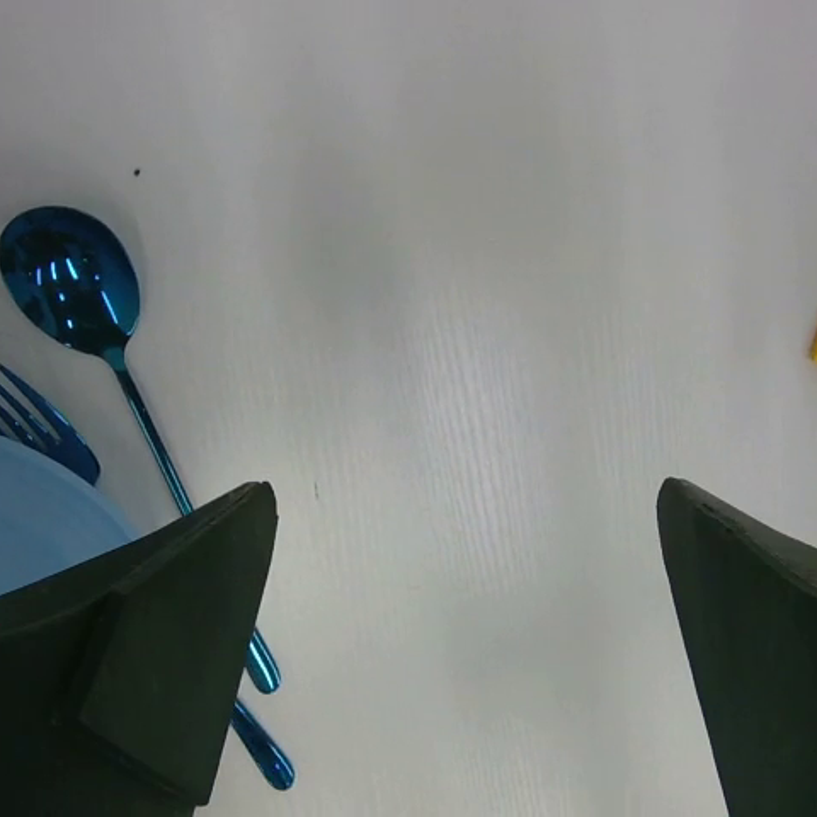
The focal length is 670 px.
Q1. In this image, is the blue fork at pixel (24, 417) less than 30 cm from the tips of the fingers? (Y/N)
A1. Y.

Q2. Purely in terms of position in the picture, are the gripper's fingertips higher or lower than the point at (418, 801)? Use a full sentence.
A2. The gripper's fingertips are higher in the picture.

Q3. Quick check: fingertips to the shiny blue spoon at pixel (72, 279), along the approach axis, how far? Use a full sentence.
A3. Counting only the direction the gripper points, the shiny blue spoon at pixel (72, 279) is ahead of the jaw tips by 9.6 cm.

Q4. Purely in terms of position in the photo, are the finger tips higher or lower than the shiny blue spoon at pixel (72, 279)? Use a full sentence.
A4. The finger tips are lower in the photo.

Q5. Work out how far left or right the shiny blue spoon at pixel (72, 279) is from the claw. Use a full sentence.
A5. The arm's lateral step to align the jaws with the shiny blue spoon at pixel (72, 279) is 13.5 cm to the left.

